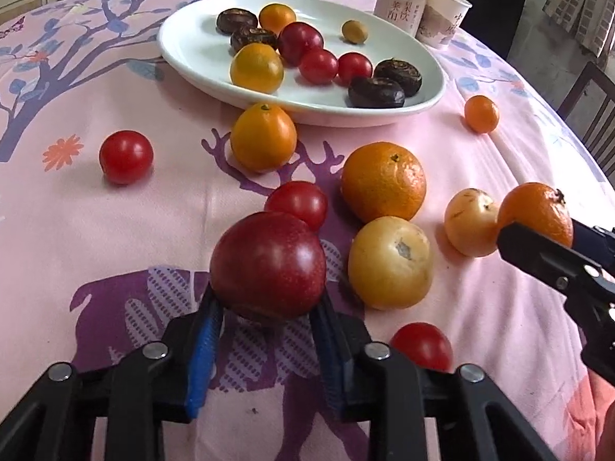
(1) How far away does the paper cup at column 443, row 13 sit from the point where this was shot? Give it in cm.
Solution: approx. 31.9 cm
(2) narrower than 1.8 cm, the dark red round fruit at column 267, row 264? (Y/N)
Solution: N
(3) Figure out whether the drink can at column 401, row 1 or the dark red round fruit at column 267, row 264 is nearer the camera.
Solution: the dark red round fruit
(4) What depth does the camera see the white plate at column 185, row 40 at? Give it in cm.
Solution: approx. 25.4 cm
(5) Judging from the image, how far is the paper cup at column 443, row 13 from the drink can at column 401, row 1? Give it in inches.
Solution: approx. 2.6 in
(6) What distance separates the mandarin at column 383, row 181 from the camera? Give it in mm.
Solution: approx. 146 mm
